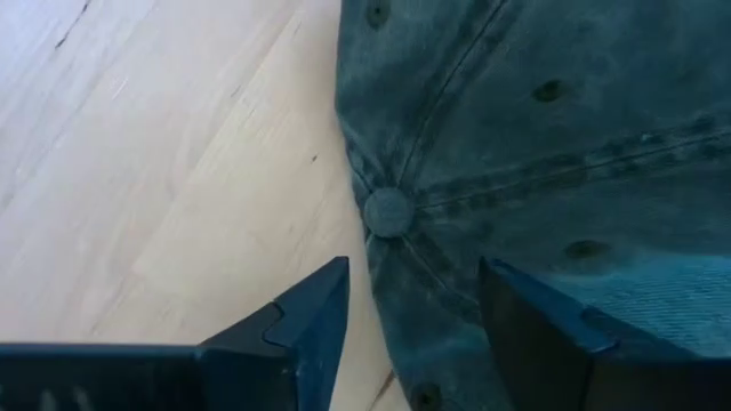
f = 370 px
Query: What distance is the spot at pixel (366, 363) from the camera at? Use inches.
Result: 5.2 in
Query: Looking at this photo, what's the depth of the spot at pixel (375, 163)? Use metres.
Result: 0.135 m
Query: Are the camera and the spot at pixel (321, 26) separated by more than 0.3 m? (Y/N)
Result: N
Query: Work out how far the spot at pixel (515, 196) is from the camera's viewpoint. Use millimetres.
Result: 124 mm
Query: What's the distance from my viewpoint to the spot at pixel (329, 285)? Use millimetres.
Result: 83 mm
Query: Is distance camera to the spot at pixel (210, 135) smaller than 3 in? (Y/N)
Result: N
